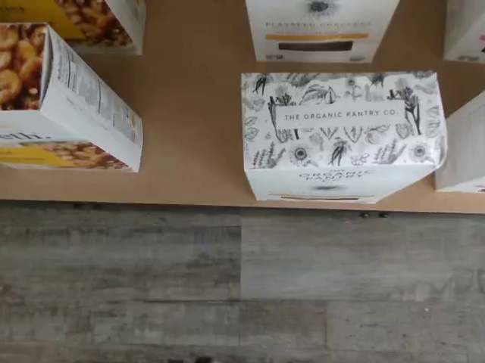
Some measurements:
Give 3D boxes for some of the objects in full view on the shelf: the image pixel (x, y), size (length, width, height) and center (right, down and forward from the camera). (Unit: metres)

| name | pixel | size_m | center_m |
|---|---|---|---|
| white patterned cracker box | [364, 138] | [0.121, 0.065, 0.192] | [0.067, -0.021, 0.368] |

